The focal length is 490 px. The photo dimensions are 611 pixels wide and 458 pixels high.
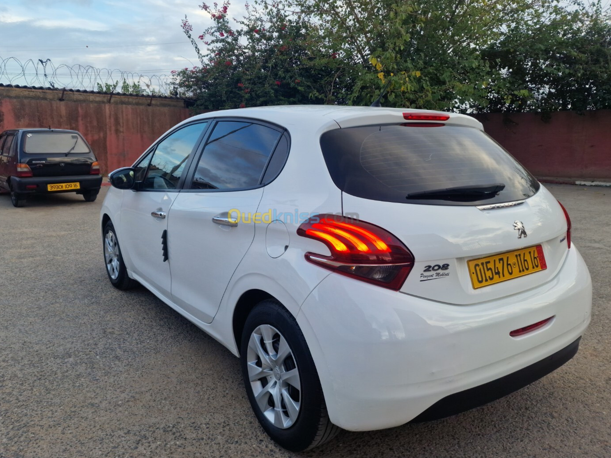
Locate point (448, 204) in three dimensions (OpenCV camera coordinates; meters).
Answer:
(0.62, -0.11, 2.13)

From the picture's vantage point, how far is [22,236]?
699 centimetres

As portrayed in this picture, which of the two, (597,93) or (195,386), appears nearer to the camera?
(195,386)

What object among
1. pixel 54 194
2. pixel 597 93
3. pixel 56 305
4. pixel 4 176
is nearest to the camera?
pixel 56 305

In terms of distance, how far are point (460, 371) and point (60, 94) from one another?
15.8 m

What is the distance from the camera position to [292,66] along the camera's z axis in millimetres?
15481

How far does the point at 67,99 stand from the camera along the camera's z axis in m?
14.9

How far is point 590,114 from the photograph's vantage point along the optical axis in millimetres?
15041

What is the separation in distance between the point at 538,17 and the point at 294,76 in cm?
717

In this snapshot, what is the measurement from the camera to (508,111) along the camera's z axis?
1666 cm

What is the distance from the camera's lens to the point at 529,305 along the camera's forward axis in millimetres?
2173

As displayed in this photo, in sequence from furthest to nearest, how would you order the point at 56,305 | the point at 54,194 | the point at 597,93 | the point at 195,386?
1. the point at 597,93
2. the point at 54,194
3. the point at 56,305
4. the point at 195,386

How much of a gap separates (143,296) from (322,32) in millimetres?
10087

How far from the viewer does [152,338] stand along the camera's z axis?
3.54 metres

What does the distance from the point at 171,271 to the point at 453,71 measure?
10797mm

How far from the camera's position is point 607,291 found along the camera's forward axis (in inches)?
177

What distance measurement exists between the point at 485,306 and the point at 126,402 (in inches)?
76.9

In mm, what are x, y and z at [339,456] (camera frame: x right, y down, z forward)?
(157, 1050, 2291)

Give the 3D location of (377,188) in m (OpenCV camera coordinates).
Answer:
(0.31, -0.18, 2.10)

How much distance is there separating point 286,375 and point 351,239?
0.73 m

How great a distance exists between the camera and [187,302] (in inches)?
121

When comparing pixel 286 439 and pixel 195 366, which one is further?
pixel 195 366

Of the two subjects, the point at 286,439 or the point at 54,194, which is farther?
the point at 54,194
